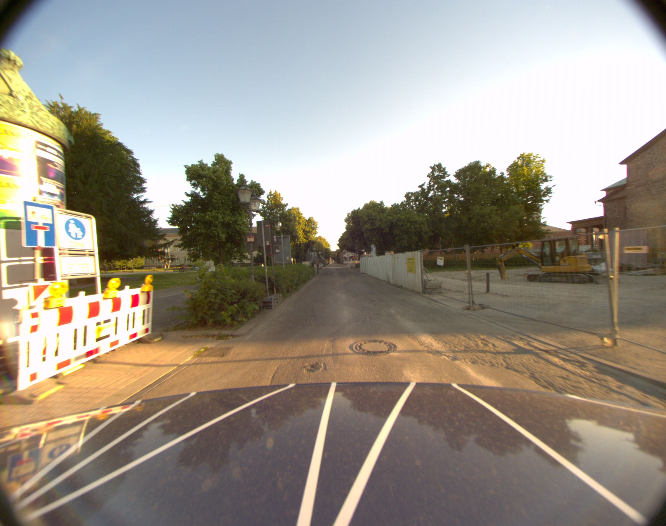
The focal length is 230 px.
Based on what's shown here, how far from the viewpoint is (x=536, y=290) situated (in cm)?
1065

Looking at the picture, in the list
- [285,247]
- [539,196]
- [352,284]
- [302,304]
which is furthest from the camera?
[539,196]

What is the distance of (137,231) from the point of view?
19627 mm

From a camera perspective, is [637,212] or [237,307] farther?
[637,212]

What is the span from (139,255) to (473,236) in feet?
132

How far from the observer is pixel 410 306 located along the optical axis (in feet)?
28.2

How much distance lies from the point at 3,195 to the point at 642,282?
24.1 metres

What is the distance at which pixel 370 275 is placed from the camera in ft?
82.8

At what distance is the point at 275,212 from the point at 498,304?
42363mm

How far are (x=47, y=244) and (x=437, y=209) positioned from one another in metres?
34.3

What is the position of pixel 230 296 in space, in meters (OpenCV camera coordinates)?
(-2.78, 0.82, 6.25)

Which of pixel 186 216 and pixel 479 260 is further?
pixel 479 260

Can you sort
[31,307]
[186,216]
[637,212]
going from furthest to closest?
1. [637,212]
2. [186,216]
3. [31,307]

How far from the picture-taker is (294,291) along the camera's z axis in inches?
517

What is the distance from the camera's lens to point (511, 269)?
27053mm

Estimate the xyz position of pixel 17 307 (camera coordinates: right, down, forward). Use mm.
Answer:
(-5177, 674, 3820)

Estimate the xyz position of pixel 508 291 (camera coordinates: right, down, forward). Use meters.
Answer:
(7.97, 1.20, 10.68)

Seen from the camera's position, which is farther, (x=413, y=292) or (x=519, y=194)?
(x=519, y=194)

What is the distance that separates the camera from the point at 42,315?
3396mm

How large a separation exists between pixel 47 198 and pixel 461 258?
37826 millimetres

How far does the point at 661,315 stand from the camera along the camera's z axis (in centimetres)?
571

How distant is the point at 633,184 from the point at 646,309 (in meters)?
50.0

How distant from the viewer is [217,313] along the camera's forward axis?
6013mm
